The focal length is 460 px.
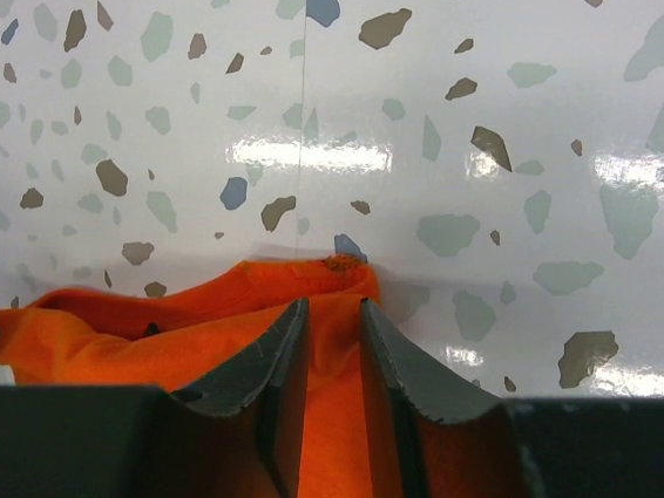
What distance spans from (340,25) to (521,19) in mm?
62

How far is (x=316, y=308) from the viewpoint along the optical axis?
0.16 m

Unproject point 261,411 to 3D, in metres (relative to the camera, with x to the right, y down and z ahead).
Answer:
(-0.011, 0.025, 0.071)

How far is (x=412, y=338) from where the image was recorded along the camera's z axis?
179mm

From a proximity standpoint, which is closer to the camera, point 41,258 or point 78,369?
point 78,369

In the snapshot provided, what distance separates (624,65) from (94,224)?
23.5cm

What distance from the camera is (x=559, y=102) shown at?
0.480 feet

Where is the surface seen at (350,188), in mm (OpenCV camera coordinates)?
(7, -23, 179)

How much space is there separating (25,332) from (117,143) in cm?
9.7

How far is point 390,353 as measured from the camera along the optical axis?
97mm

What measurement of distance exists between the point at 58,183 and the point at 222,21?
0.412 ft

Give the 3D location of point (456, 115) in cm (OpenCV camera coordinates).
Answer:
(4.3, -4.6, 15.9)

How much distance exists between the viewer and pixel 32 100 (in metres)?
0.24

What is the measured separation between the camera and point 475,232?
0.16 meters

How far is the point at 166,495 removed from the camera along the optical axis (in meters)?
0.04

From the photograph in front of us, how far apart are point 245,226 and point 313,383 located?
0.247ft

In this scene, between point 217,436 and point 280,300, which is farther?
point 280,300

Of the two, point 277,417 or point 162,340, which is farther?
point 162,340

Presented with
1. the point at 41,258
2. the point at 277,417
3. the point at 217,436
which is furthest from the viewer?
the point at 41,258

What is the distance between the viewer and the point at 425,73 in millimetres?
161

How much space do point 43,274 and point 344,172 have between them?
0.617 feet

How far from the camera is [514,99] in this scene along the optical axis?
15.1cm

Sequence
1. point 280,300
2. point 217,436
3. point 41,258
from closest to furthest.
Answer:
point 217,436, point 280,300, point 41,258
